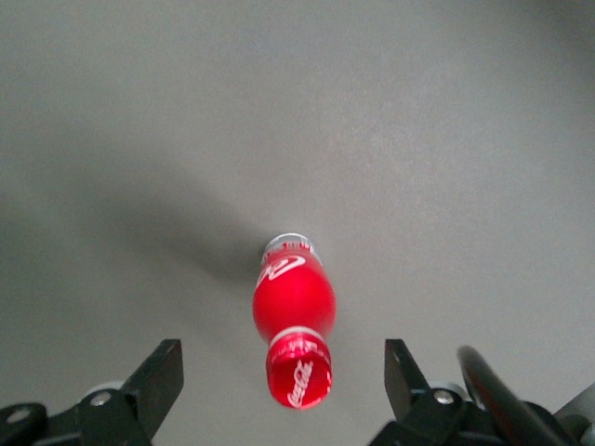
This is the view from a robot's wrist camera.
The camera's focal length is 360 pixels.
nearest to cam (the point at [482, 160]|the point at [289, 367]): The point at [289, 367]
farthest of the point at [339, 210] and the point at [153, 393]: The point at [339, 210]
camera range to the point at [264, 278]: 18.8 centimeters
